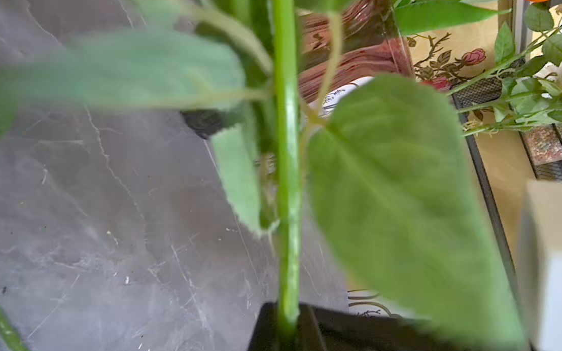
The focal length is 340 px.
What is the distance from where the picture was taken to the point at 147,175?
28.7 centimetres

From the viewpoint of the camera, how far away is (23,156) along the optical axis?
0.205m

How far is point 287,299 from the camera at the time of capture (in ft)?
0.283

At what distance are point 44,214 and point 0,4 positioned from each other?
0.126 metres

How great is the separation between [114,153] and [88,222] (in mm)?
52

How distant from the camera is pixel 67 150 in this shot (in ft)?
0.752

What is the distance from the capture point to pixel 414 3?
234mm

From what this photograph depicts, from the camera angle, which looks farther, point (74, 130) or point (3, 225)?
point (74, 130)

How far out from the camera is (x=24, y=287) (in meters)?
0.199

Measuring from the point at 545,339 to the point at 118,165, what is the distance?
0.862 feet

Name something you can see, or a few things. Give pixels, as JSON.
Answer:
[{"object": "green stem", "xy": [283, 150]}]

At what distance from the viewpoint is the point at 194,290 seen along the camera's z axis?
1.035ft

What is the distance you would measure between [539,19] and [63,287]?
534mm

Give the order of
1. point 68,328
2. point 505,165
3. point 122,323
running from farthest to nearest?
point 505,165
point 122,323
point 68,328

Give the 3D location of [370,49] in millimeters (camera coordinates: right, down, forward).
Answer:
(71, -94, 260)

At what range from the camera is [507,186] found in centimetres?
64.9

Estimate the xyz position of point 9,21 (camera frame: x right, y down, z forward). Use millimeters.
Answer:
(-173, -92, 206)

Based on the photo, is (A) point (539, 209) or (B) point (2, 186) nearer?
(A) point (539, 209)
